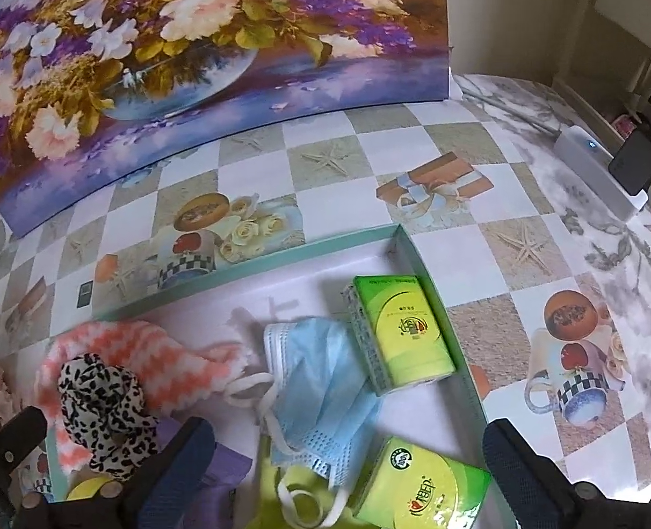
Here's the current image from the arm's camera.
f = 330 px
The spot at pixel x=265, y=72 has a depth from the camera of 11.3 inches.
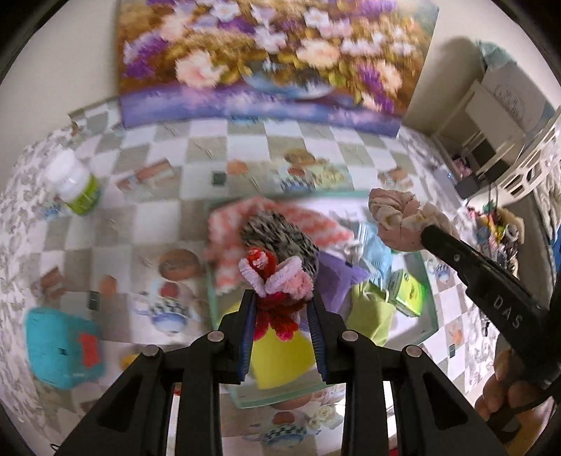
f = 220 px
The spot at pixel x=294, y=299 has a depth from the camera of 4.2 inches.
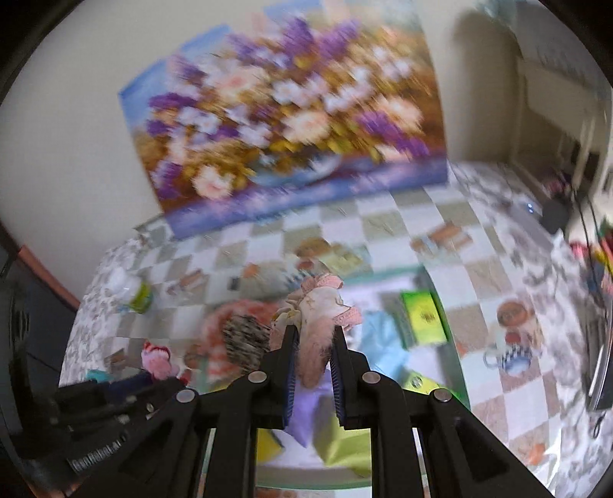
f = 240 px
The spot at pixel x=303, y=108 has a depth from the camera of 12.4 inches.
